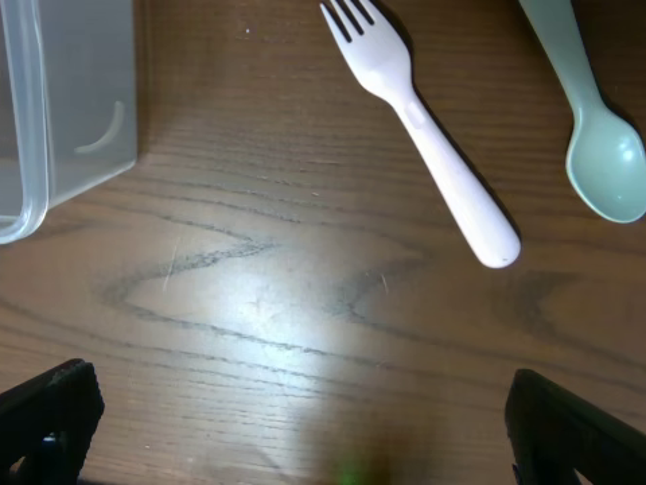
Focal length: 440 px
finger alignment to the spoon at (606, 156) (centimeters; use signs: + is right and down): +14.3, -2.3
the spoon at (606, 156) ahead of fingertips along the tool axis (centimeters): 12.8
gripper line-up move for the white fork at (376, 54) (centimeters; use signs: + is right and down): +3.6, -6.6
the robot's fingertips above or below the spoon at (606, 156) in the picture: below
